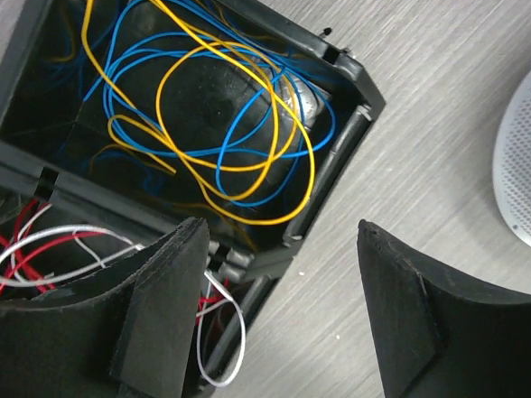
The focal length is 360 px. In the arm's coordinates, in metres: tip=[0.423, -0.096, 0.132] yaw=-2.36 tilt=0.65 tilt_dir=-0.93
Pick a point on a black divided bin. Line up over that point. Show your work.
Black divided bin: pixel (360, 87)
Going straight down, the gripper lands at: (267, 177)
Error right in the picture: about 0.045 m
Error up in the picture: about 0.058 m
Picture right, in the arm's axes = (cos(yaw), sin(yaw)) = (cos(-2.36), sin(-2.36)) = (-0.710, -0.704)
Picture up, in the arm's axes = (-sin(yaw), cos(yaw)) = (0.704, -0.710)
Move = error right * picture right + error up * picture up = 0.045 * (-0.710, -0.704) + 0.058 * (0.704, -0.710) = (0.009, -0.073) m
Goal = tip + move = (0.423, -0.096) + (0.009, -0.073) = (0.432, -0.169) m
Length of the move = sqrt(0.009^2 + (-0.073)^2) = 0.074 m
Lined up before the move (within 0.02 m)? 0.074 >= 0.02, so no
